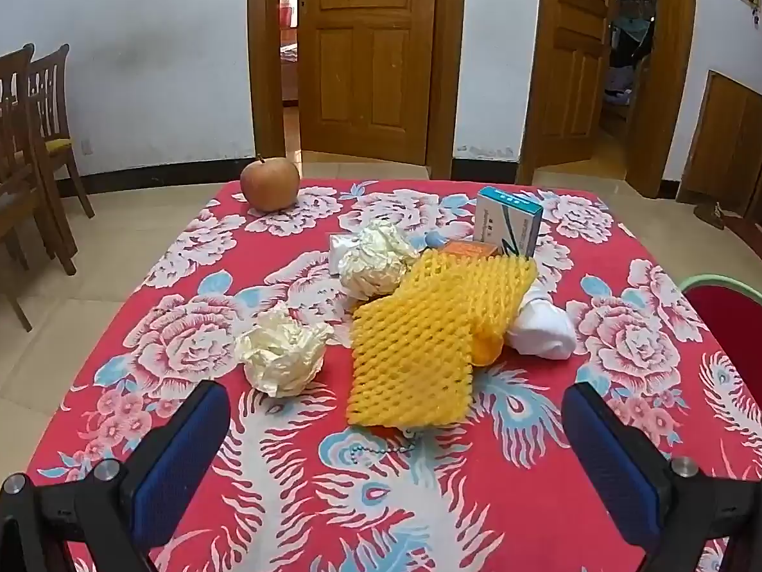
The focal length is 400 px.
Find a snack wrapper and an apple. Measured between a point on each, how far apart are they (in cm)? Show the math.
Snack wrapper: pixel (280, 354), depth ≈ 22.2 cm
Apple: pixel (269, 182), depth ≈ 41.9 cm
Offset in the image plane ≈ 16.5 cm
Depth offset = 41.9 − 22.2 = 19.7 cm
Total distance = √(offset in the image plane² + depth offset²) = √(16.5² + 19.7²) = 25.7 cm
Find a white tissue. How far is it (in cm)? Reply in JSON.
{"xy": [540, 331], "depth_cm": 23.9}
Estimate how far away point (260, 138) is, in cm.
179.6
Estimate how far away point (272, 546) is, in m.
0.154
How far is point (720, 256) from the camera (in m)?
1.513
